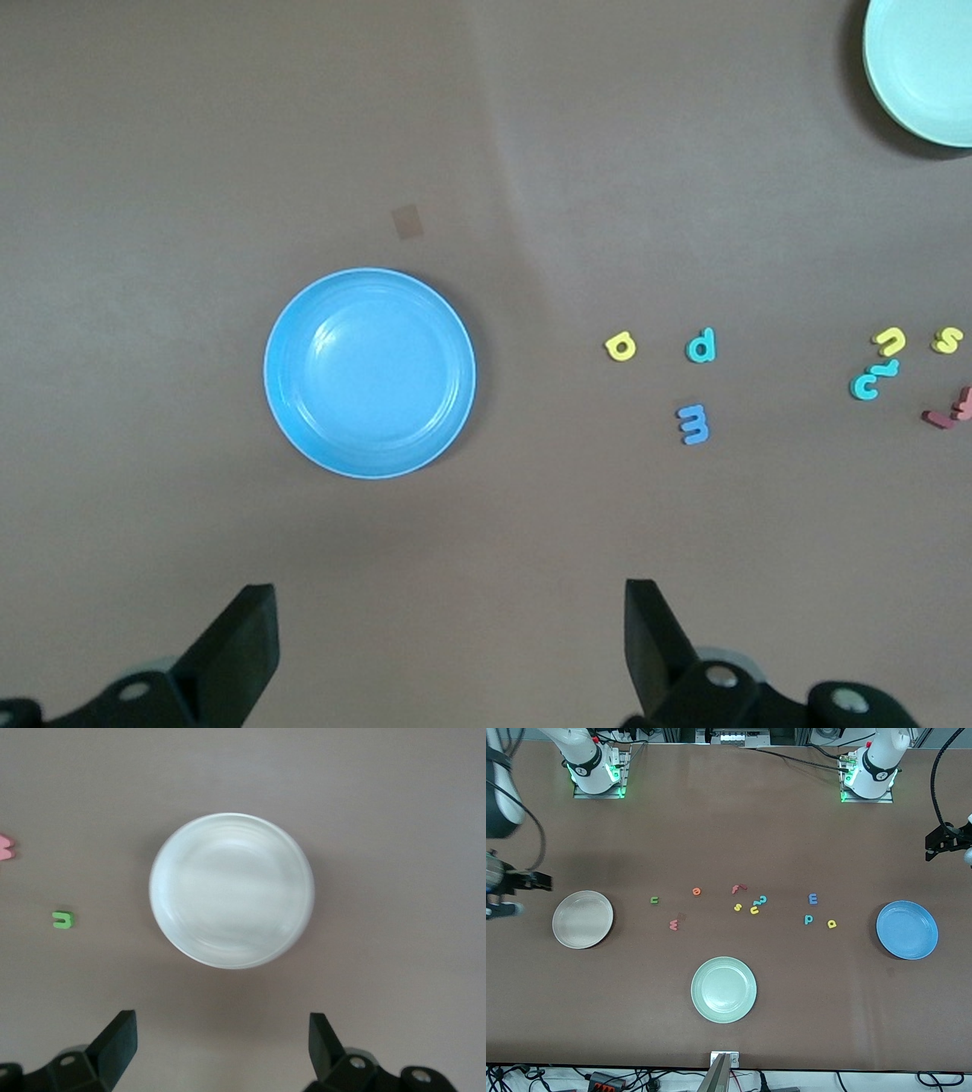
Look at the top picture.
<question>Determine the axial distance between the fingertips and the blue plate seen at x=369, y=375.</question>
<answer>0.406 meters</answer>
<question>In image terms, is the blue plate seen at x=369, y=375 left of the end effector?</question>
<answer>yes</answer>
